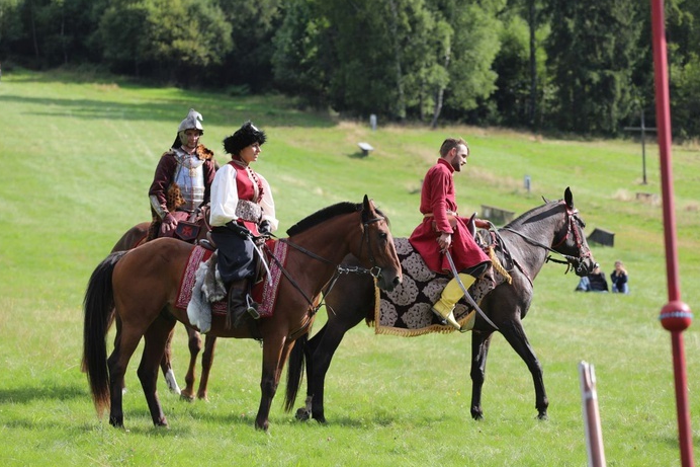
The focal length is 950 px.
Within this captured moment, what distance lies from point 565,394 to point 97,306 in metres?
6.50

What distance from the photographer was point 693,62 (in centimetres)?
7421

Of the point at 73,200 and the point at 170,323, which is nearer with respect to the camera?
the point at 170,323

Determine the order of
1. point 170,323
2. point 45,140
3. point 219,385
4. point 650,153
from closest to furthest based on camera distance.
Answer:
point 170,323
point 219,385
point 45,140
point 650,153

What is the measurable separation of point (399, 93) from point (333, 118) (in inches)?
199

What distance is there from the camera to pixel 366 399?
1158cm

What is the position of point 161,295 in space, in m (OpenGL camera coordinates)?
(-1.89, -0.62, -9.49)

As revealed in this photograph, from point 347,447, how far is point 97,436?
2336 millimetres

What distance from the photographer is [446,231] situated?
1062 centimetres

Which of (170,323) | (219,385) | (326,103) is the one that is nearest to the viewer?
(170,323)

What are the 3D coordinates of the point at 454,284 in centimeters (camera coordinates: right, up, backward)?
(120, -58, -1081)

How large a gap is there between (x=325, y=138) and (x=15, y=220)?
29.1 metres

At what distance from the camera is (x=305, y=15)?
7960cm

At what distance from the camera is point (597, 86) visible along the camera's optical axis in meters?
71.1

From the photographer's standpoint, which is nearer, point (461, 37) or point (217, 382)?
point (217, 382)

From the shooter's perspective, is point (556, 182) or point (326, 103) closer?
point (556, 182)

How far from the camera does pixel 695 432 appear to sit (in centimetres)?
1069

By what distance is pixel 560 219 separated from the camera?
12.2 meters

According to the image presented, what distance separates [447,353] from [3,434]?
9.04 m

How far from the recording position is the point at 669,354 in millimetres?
16869

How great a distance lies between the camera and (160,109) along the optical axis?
210ft

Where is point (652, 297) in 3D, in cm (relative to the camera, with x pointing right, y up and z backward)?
(789, -166, -2459)

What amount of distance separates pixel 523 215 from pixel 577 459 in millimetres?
4316
